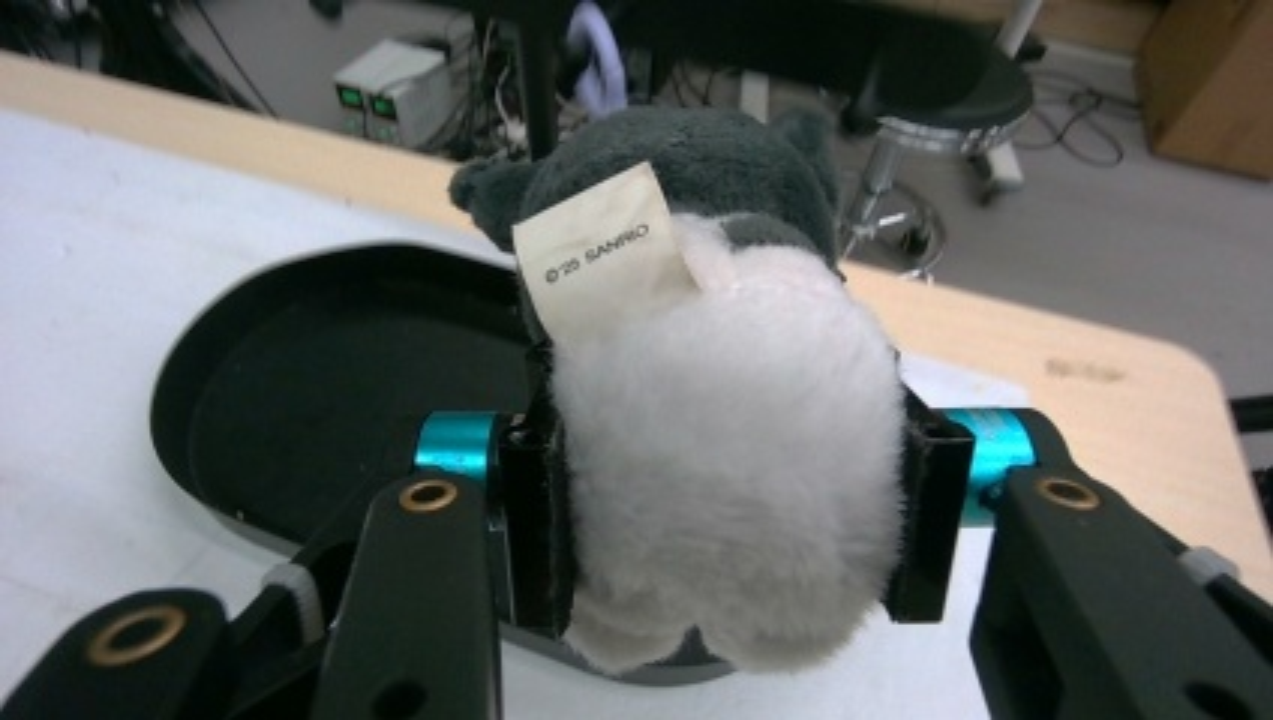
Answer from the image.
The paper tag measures nineteen millimetres across.
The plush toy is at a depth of seventy-two millimetres.
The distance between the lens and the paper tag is seventy-seven millimetres.
